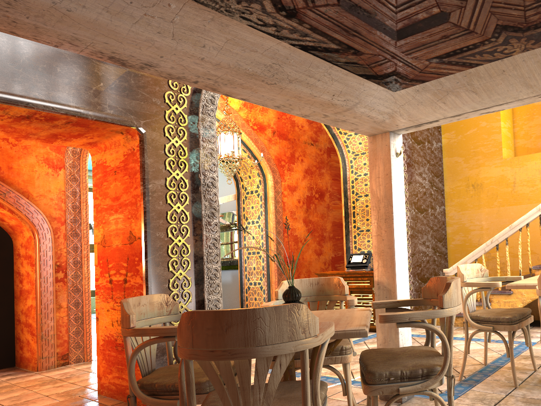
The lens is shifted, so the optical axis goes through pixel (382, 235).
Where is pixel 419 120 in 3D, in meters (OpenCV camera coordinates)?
(0.33, -0.97, 3.82)

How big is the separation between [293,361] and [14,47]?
3.42 meters

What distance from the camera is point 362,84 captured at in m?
3.15

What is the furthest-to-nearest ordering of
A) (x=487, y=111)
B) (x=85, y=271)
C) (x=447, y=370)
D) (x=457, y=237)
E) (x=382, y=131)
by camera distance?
(x=457, y=237) → (x=85, y=271) → (x=382, y=131) → (x=487, y=111) → (x=447, y=370)

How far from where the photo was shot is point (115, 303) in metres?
4.71

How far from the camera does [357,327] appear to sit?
260 centimetres

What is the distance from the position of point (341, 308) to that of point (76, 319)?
16.2 feet

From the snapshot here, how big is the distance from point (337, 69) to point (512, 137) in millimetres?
7305

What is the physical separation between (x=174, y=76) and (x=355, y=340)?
5.18 meters

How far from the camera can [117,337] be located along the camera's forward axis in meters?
4.69

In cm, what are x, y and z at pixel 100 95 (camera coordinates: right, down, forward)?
(-257, -128, 412)

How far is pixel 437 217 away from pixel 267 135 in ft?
13.6

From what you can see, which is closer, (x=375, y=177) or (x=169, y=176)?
(x=375, y=177)

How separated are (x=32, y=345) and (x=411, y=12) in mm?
6957

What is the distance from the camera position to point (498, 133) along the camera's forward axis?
352 inches

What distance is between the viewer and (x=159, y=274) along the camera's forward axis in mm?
4464

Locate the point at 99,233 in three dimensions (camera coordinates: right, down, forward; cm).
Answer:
(-307, -1, 494)

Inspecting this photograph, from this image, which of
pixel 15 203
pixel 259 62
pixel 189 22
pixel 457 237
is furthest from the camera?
pixel 457 237

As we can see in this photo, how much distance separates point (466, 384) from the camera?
176 inches

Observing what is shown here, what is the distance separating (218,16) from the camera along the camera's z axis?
2.17 meters

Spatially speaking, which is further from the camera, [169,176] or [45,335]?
[45,335]

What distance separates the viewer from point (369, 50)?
8.68 feet

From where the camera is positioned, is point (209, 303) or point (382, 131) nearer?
point (382, 131)
